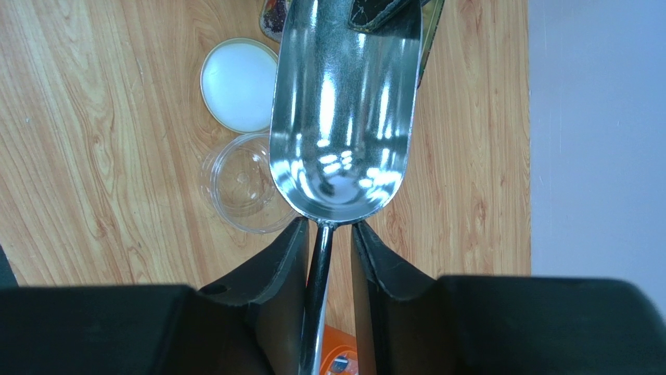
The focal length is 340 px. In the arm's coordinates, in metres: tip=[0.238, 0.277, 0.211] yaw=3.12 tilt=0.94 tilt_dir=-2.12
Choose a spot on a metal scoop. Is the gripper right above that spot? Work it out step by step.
Metal scoop: at (347, 69)
Where the gripper would land: (210, 187)
Error right in the image: about -0.001 m
Error up in the image: about 0.064 m
Image right, in the arm's axes = (cos(yaw), sin(yaw)) = (cos(3.12), sin(3.12)) = (-1.000, 0.022)
Image up, in the arm's axes = (-sin(yaw), cos(yaw)) = (-0.022, -1.000)
Move = error right * image right + error up * image up = -0.001 * (-1.000, 0.022) + 0.064 * (-0.022, -1.000) = (0.000, -0.064) m
New position = tip + move = (0.238, 0.277) + (0.000, -0.064) = (0.238, 0.213) m
Length of the move = sqrt(0.000^2 + (-0.064)^2) = 0.064 m
Lined up (within 0.02 m)? 0.064 >= 0.02, so no
